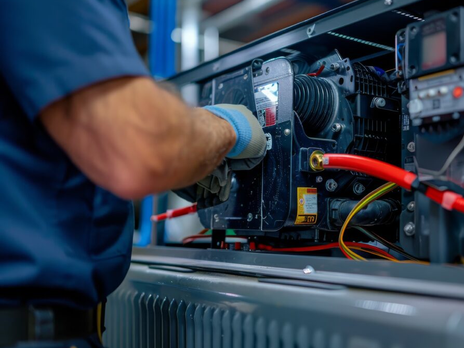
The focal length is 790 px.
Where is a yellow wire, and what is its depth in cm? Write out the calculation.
Location: (356, 211)
Edge pixels: (342, 250), (390, 182)
Size in the image = √((390 − 342)² + (250 − 182)²) = 83 px
Real size ≈ 13.9 cm
Depth = focal length × real size / size in the image = 790 × 13.9 / 83 = 132.3 cm
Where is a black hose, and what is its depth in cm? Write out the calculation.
Location: (364, 214)
Edge pixels: (330, 212), (399, 212)
Size in the image = 399 − 330 = 69 px
Real size ≈ 12.2 cm
Depth = focal length × real size / size in the image = 790 × 12.2 / 69 = 139.7 cm
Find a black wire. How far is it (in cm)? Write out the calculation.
Location: (386, 243)
Edge pixels: (355, 227), (419, 260)
Size in the image = √((419 − 355)² + (260 − 227)²) = 72 px
Real size ≈ 12.6 cm
Depth = focal length × real size / size in the image = 790 × 12.6 / 72 = 138.2 cm
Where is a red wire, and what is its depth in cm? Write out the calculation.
Location: (325, 248)
Edge pixels: (257, 247), (396, 258)
Size in the image = √((396 − 257)² + (258 − 247)²) = 139 px
Real size ≈ 25.2 cm
Depth = focal length × real size / size in the image = 790 × 25.2 / 139 = 143.2 cm
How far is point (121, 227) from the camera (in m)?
1.15
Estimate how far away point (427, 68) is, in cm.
114.1
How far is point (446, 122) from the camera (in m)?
1.14
